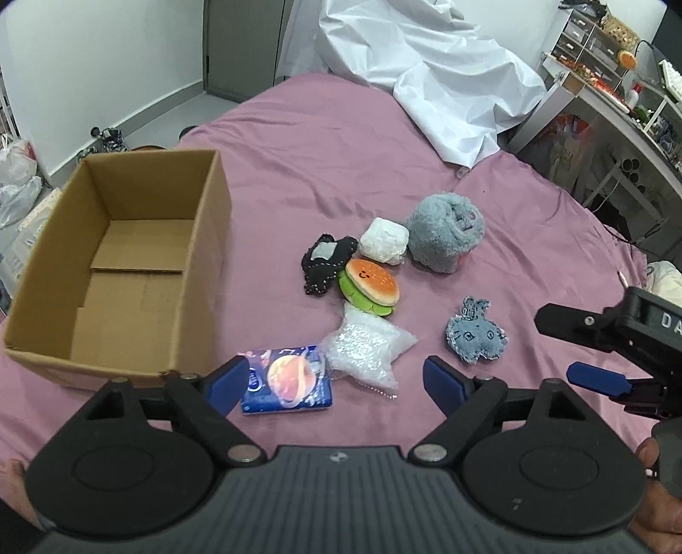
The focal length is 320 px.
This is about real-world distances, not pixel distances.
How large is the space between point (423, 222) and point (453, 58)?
1.842 ft

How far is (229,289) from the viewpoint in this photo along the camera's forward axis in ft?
0.91

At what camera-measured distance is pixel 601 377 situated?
165 mm

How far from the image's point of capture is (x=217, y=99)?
126.3 cm

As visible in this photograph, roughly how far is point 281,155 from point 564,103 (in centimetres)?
54.5

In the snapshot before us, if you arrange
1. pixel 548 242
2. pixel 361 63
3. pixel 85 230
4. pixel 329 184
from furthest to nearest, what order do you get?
1. pixel 361 63
2. pixel 548 242
3. pixel 329 184
4. pixel 85 230

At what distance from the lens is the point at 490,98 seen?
1.794 ft

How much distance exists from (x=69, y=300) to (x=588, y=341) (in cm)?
37.9

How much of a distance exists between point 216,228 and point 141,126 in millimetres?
1305

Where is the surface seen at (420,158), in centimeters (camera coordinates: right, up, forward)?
(12.3, 18.9, 43.6)

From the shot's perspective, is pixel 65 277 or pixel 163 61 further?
pixel 163 61

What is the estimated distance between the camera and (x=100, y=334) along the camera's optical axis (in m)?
0.23

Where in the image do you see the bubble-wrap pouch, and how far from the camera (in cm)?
(366, 349), 23.8 cm

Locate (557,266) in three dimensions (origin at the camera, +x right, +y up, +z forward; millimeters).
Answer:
(309, 26, 368)

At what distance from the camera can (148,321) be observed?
0.800ft

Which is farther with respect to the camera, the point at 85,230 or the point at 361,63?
the point at 361,63

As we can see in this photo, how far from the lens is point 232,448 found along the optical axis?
0.197 ft

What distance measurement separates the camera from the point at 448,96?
570 millimetres
